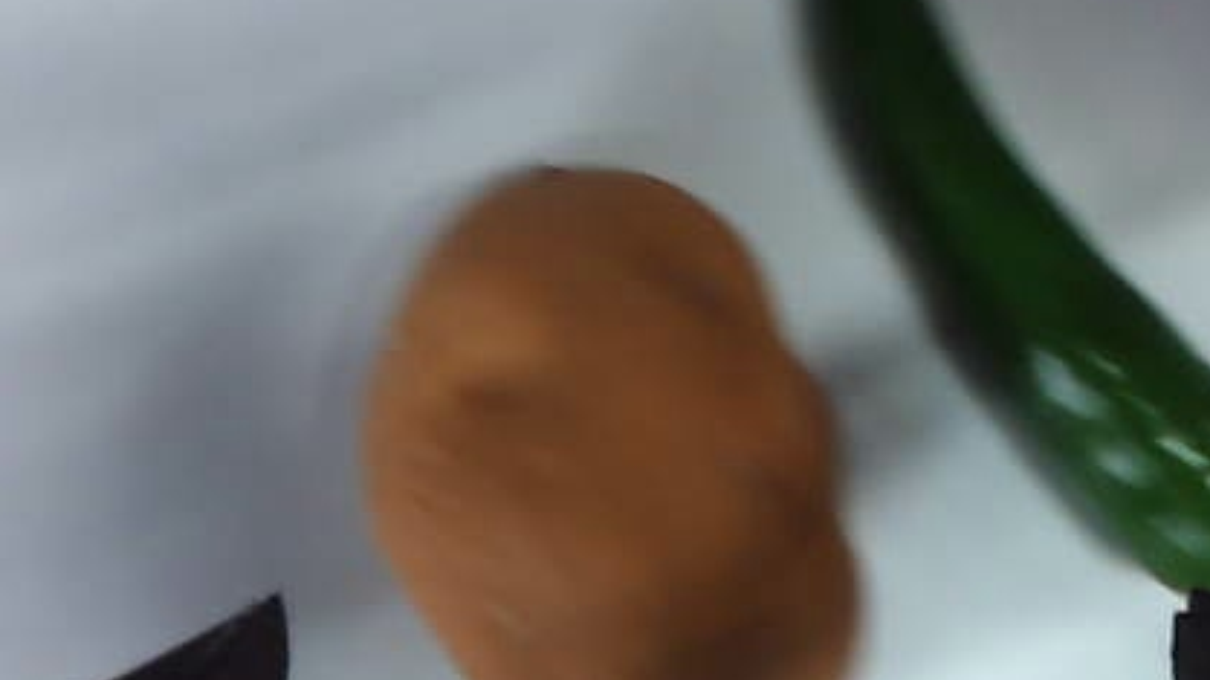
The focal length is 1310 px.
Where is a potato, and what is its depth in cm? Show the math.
Position in the image: (603, 447)
Endpoints: (411, 596), (813, 379)
Size in pixels = sqrt((813 - 411)**2 + (596 - 379)**2) = 457 px
Actual size ~ 6.0 cm
Distance = focal length * actual size / size in pixels = 1310 * 6.0 / 457 = 17.2 cm
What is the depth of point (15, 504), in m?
0.22
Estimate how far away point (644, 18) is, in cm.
23.5
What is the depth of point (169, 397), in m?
0.22
